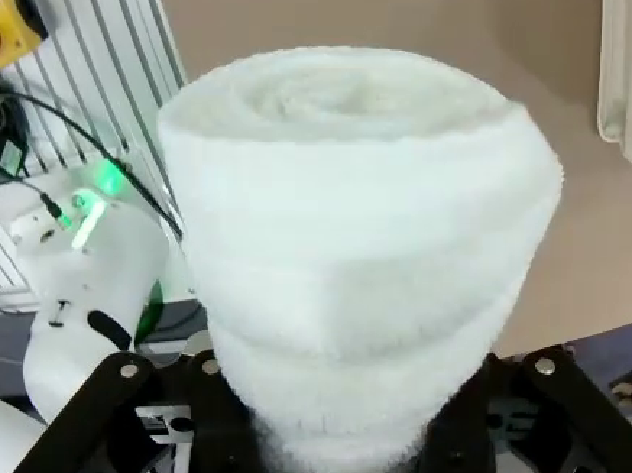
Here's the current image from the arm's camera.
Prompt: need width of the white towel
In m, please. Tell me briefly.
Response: Approximately 0.061 metres.

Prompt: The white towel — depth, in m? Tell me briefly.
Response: 0.068 metres or so.

